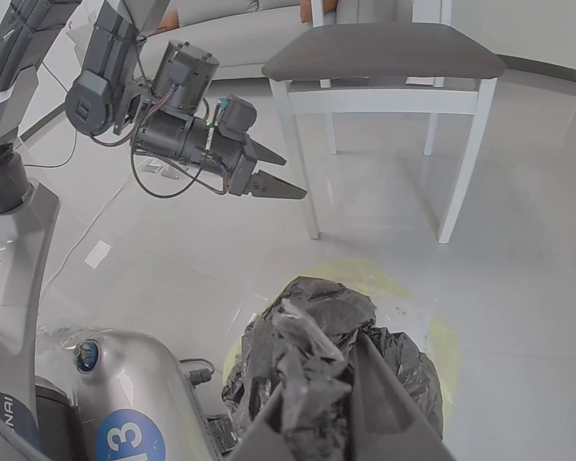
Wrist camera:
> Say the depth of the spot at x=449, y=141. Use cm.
Roughly 82.6 centimetres.
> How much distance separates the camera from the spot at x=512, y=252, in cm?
51.6 centimetres or so.
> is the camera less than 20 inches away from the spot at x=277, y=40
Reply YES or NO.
NO
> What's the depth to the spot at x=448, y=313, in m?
It's 0.490 metres away.
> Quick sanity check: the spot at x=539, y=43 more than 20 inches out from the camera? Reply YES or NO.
YES
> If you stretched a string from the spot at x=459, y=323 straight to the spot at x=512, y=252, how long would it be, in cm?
Best guess: 24.8 centimetres.
